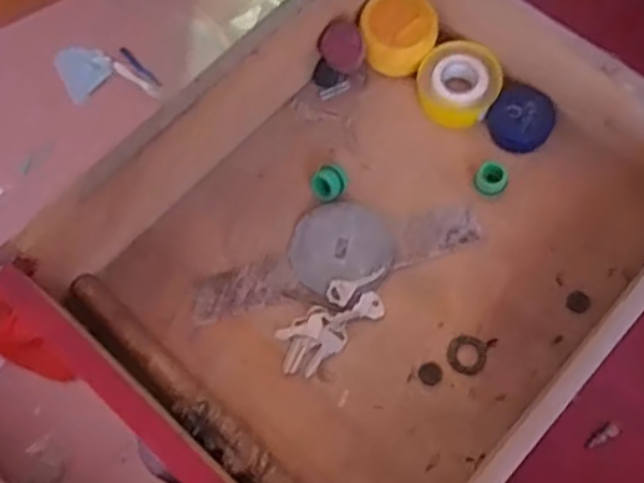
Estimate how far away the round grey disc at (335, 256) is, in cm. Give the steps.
Opposite edges: (286, 250), (396, 250)
Physical size: about 9.4 cm
Size in pixels = 396 - 286 = 110 px
Focal length: about 710 px
Distance = focal length * physical size / size in pixels = 710 * 9.4 / 110 = 60.7 cm
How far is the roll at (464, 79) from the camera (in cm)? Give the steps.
Opposite edges: (459, 39), (459, 130)
Physical size: about 8.2 cm
Size in pixels = 130 - 39 = 91 px
Distance = focal length * physical size / size in pixels = 710 * 8.2 / 91 = 64.0 cm
